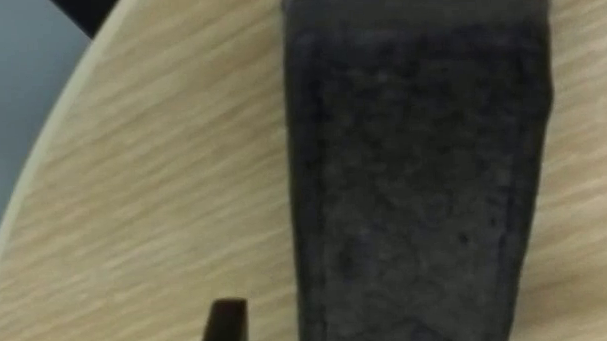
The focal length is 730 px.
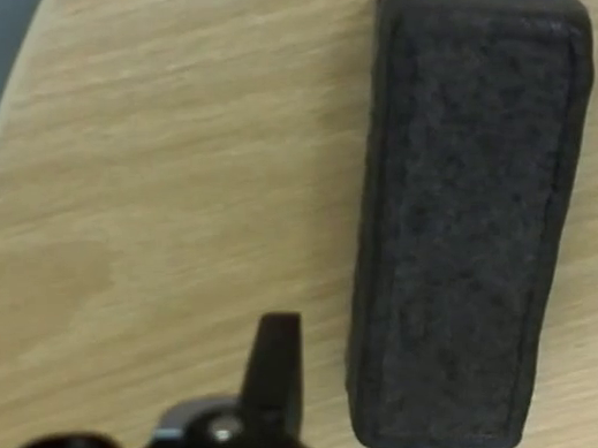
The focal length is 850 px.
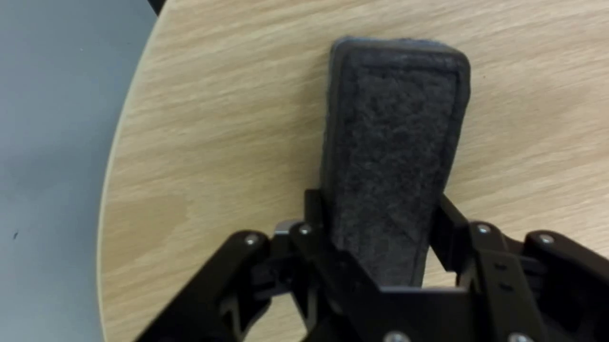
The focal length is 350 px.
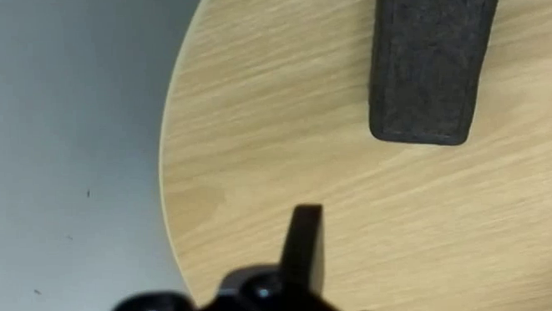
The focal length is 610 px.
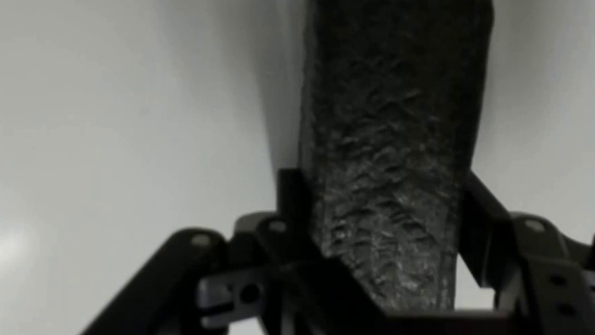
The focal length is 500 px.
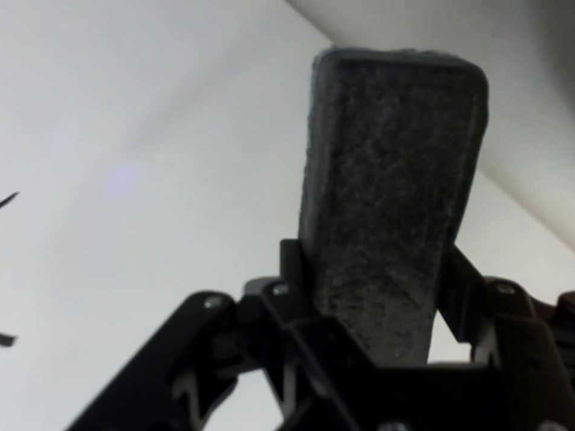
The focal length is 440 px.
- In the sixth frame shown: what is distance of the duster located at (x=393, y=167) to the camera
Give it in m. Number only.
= 0.131
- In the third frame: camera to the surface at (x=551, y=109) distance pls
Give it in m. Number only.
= 0.157
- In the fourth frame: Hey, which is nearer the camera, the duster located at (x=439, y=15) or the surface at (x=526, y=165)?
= duster located at (x=439, y=15)
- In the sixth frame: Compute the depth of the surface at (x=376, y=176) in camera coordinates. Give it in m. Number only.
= 0.132
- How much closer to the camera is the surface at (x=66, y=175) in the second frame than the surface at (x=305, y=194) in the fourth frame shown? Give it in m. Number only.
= 0.139
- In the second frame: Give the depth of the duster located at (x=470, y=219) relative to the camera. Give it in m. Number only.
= 0.212
